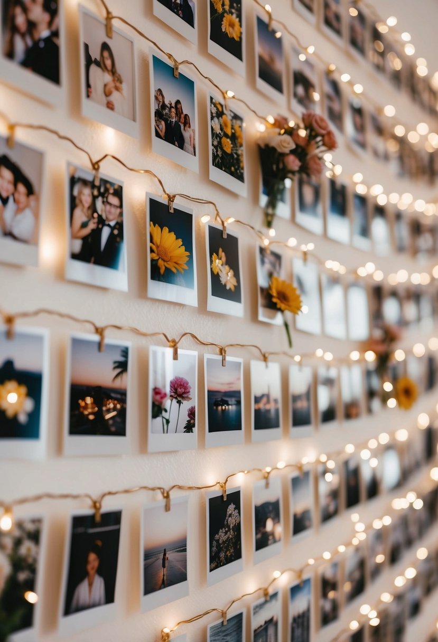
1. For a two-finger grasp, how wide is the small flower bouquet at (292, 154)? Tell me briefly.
The small flower bouquet at (292, 154): about 86 millimetres.
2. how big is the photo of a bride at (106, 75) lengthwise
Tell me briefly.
Maybe 105 millimetres.
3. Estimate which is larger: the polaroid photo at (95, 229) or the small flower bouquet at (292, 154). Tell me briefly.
The small flower bouquet is physically larger.
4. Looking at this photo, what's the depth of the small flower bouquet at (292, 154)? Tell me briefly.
Maybe 935 millimetres.
